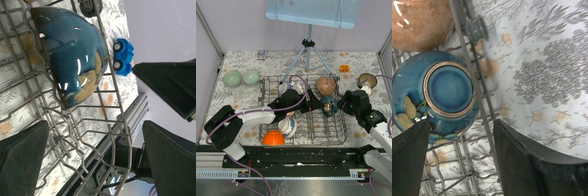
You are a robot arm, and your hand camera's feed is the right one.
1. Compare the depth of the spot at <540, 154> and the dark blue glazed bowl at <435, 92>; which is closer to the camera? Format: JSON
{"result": "spot at <540, 154>"}
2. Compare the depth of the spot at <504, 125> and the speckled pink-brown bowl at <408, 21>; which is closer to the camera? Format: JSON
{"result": "spot at <504, 125>"}
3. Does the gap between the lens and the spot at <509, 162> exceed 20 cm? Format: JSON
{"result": false}
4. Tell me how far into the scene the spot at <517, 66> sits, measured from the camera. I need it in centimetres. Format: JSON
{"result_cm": 26.5}
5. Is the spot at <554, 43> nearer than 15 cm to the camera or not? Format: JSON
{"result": false}
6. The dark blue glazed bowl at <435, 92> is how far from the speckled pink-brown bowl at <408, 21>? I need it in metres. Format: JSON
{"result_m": 0.092}
